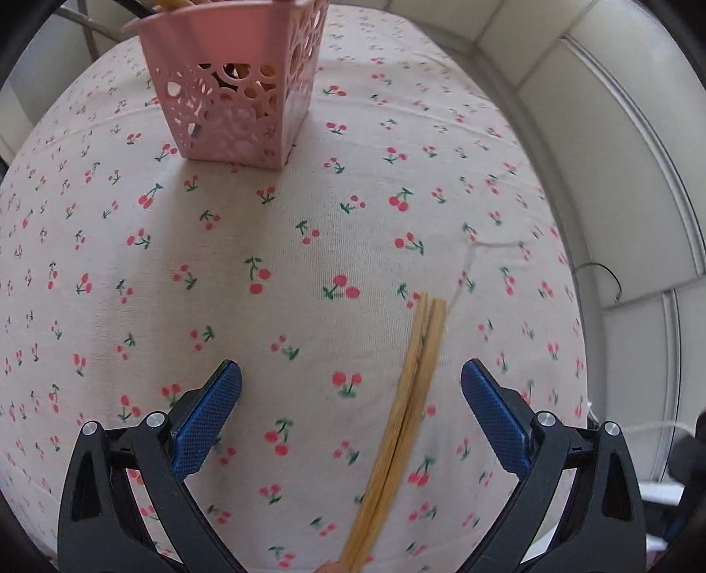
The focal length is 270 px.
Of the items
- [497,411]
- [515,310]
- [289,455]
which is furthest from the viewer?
[515,310]

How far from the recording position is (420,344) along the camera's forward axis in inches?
5.18

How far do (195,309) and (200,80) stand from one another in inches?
4.14

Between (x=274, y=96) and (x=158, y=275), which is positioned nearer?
(x=274, y=96)

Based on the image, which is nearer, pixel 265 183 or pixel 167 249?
pixel 167 249

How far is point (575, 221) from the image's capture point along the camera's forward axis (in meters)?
0.522

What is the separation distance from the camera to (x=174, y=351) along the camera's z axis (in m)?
0.107

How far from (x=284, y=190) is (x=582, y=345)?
0.831 ft

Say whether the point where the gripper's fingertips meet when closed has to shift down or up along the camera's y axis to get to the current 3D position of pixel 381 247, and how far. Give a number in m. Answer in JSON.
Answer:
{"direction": "up", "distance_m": 0.056}

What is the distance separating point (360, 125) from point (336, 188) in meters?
0.061

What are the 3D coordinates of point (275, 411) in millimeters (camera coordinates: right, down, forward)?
(-35, 56, 111)

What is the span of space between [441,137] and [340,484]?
0.236 meters

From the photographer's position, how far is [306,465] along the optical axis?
107 mm

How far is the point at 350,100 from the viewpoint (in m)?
0.169

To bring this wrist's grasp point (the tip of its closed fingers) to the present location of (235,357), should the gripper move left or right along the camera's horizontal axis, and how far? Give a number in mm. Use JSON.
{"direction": "left", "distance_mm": 53}

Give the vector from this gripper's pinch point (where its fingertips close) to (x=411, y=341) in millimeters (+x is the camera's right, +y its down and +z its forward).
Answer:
(29, -8, 0)

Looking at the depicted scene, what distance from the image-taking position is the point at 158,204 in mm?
121

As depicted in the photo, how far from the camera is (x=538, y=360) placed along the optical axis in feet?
0.491

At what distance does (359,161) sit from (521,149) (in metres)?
0.184

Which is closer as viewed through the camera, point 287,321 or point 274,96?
point 274,96

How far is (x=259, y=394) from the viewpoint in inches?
4.40

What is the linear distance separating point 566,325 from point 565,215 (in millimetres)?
618

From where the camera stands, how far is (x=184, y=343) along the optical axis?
0.109 metres

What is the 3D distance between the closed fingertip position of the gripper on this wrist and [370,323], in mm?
20

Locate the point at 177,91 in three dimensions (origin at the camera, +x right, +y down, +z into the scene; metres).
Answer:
(-0.080, -0.089, 0.079)

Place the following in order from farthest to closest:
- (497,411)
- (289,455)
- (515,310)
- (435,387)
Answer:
(515,310)
(435,387)
(289,455)
(497,411)

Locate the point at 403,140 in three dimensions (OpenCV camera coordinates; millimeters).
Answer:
(36, -103, 169)
